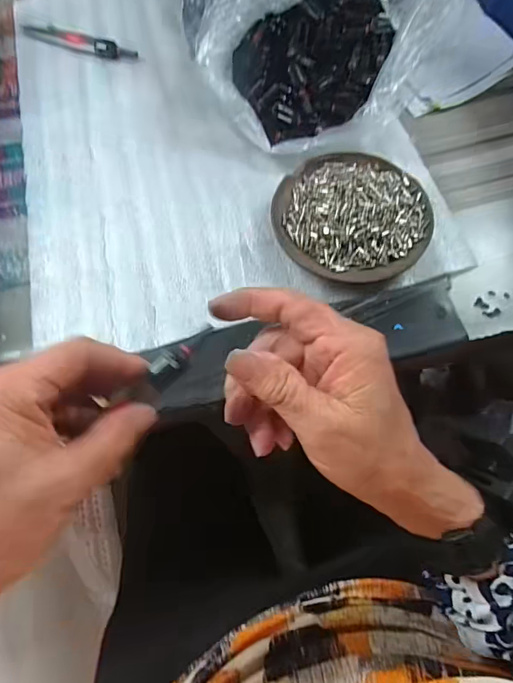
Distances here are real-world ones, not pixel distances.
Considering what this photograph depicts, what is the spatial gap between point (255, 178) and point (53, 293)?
7.00 inches

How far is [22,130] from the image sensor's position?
0.39 meters

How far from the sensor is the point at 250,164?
361mm

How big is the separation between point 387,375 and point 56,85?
1.333 feet

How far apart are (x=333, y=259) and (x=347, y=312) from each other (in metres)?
0.04

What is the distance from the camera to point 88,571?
0.53 m

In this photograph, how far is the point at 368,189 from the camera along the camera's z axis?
1.067ft

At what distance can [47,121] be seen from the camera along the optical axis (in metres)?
0.39

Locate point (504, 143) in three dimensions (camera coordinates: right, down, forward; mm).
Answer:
(213, -170, 384)

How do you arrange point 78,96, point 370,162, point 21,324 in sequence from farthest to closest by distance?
point 78,96
point 370,162
point 21,324

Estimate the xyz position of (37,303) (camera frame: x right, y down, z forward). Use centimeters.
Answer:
(-15.7, -2.7, 32.2)

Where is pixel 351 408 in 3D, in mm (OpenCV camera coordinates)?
(43, 30, 201)

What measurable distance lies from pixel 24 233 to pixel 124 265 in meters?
0.09

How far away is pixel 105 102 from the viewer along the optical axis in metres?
0.40

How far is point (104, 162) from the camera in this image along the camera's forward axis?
0.37 m

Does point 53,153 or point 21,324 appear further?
point 53,153

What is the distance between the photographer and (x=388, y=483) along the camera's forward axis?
0.674ft

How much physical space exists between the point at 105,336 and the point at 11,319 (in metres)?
0.07

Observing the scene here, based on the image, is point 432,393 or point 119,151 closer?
point 119,151

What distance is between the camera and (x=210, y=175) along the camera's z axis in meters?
0.36

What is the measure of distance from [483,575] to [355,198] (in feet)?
0.80

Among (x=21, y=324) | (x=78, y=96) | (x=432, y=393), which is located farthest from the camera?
(x=432, y=393)

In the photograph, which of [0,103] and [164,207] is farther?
[0,103]
